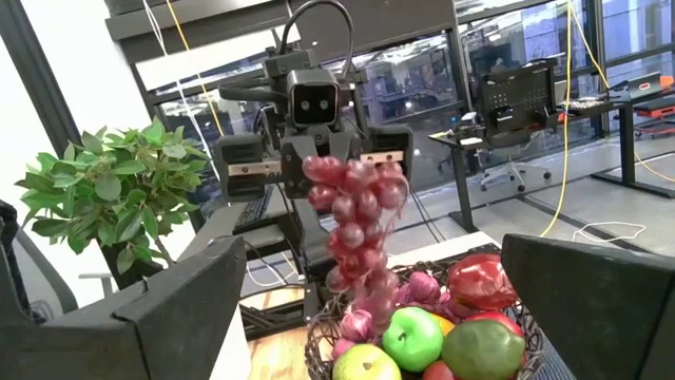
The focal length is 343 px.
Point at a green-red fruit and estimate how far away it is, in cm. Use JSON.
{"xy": [483, 348], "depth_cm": 34.3}
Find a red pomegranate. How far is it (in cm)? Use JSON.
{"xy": [479, 276], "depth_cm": 44.3}
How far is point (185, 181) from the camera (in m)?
0.491
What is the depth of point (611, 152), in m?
3.582
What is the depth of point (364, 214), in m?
0.236
